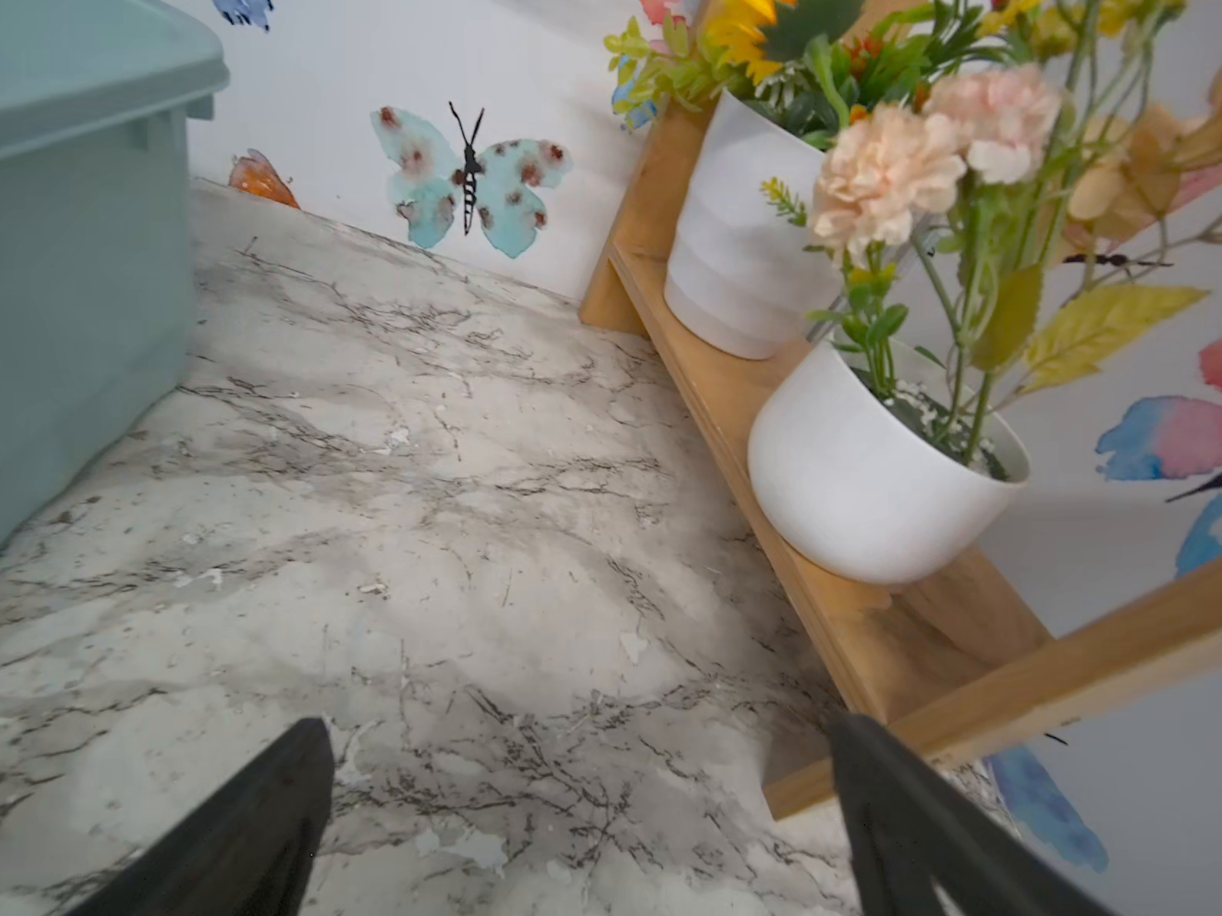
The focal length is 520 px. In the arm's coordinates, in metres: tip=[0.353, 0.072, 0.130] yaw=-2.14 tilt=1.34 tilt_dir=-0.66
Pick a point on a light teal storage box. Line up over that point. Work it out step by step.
Light teal storage box: at (10, 263)
Spot straight below the gripper: (446, 899)
Offset right in the picture ≈ -0.163 m
Offset up in the picture ≈ 0.100 m
Picture right, in the arm's axes = (cos(yaw), sin(yaw)) = (cos(-2.14), sin(-2.14)) = (-0.539, -0.842)
Picture up, in the arm's axes = (-sin(yaw), cos(yaw)) = (0.842, -0.539)
Move = offset right * picture right + offset up * picture up = -0.163 * (-0.539, -0.842) + 0.100 * (0.842, -0.539) = (0.172, 0.083) m
Goal = tip + move = (0.353, 0.072) + (0.172, 0.083) = (0.525, 0.155) m
Length of the move = sqrt(0.172^2 + 0.083^2) = 0.191 m
Lined up already (within 0.02 m)? 0.191 >= 0.02, so no
